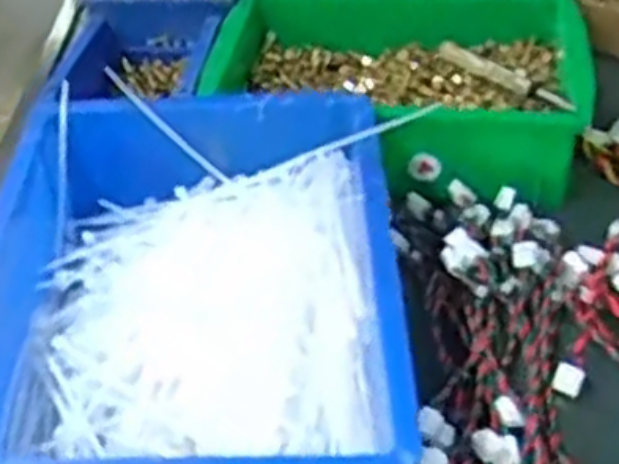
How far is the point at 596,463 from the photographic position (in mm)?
503

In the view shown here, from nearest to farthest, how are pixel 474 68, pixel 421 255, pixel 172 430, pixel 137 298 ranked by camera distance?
1. pixel 172 430
2. pixel 137 298
3. pixel 421 255
4. pixel 474 68

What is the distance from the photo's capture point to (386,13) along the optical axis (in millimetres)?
769

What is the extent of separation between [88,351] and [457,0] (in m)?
0.39

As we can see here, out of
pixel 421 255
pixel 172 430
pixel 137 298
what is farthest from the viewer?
pixel 421 255

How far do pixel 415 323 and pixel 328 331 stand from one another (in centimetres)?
5.6

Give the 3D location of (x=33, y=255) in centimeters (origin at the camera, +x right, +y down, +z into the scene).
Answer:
(-15.4, 1.3, 56.9)

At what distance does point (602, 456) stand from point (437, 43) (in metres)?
0.36

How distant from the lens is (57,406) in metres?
0.51

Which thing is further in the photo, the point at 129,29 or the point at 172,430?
the point at 129,29

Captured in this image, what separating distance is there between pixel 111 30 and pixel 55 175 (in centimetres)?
16.8

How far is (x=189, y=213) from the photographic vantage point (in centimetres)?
59.4

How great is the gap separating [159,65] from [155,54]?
32 millimetres

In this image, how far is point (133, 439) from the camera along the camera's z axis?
488mm

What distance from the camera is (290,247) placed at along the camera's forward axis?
563 mm

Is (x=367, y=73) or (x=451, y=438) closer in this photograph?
(x=451, y=438)

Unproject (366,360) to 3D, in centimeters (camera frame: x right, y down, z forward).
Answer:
(2.7, 6.2, 50.6)

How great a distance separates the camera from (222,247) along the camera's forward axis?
0.57m

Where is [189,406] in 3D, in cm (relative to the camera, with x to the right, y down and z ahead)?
(-5.8, 8.3, 49.6)

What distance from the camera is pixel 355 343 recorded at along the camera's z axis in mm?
517

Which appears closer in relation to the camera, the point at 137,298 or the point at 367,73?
the point at 137,298

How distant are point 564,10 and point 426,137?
0.15 meters

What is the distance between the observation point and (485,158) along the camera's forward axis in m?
0.66
